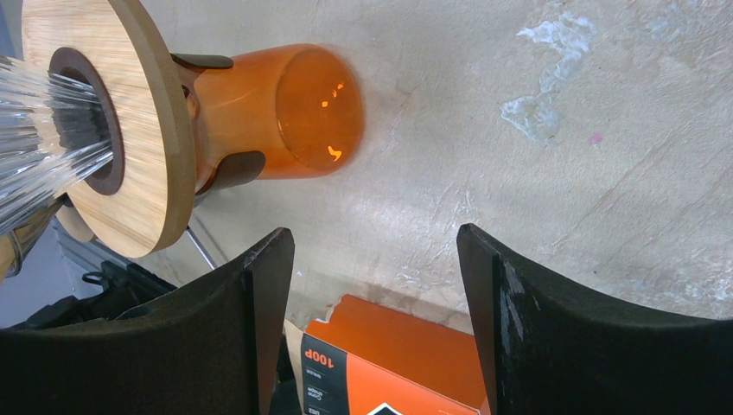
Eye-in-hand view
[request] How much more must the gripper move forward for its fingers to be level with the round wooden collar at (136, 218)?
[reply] Measured along the approach axis, the fingertips are short of the round wooden collar at (136, 218) by 2.2 centimetres.
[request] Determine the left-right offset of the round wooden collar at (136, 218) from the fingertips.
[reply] The TCP must translate sideways to align with the round wooden collar at (136, 218), by 9.7 centimetres to the left.
